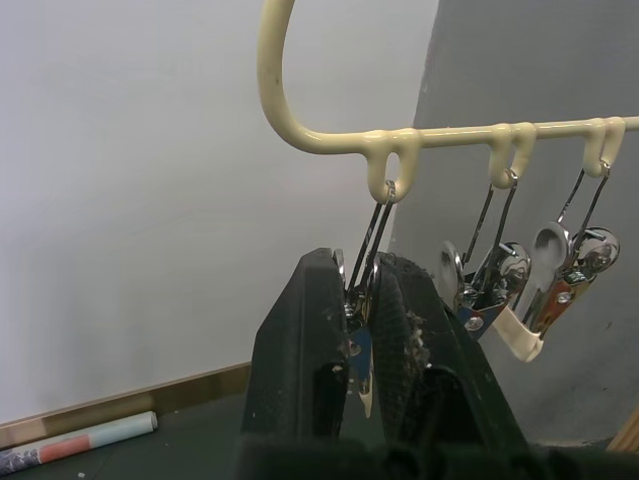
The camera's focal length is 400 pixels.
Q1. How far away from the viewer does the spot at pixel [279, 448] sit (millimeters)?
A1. Somewhere near 50 mm.

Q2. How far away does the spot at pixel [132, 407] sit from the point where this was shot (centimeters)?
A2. The depth is 89.2 cm.

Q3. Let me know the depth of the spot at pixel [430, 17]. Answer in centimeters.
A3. The camera is 84.4 cm from the spot at pixel [430, 17].

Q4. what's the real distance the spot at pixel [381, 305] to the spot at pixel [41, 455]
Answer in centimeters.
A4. The distance is about 103.2 cm.

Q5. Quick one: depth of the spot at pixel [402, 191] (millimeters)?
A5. Its depth is about 110 mm.

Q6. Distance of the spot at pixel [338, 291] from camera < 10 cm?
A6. yep

